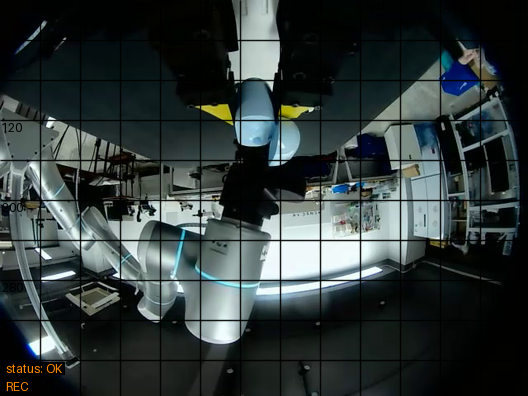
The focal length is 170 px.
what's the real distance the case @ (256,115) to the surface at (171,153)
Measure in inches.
The real-world distance between the case @ (256,115) and the surface at (171,153) is approximately 20.7 in.

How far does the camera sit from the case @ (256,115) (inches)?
From where the picture was taken, the case @ (256,115) is about 3.7 in away.

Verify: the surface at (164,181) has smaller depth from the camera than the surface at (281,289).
No.

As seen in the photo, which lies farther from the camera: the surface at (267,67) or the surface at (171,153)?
Of the surface at (267,67) and the surface at (171,153), the more remote from the camera is the surface at (171,153).

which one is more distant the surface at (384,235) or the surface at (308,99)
Out of the surface at (384,235) and the surface at (308,99), the one further from the camera is the surface at (384,235).

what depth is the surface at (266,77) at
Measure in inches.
In this image, the depth of the surface at (266,77) is roughly 8.5 in.

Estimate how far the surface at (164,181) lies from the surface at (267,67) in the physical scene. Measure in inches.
A straight line from the surface at (267,67) to the surface at (164,181) would be 129.4 in long.

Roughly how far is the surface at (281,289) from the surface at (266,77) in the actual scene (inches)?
The vector from the surface at (281,289) to the surface at (266,77) has a length of 119.1 in.

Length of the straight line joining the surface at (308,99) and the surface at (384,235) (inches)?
Between the surface at (308,99) and the surface at (384,235), the distance is 163.9 in.

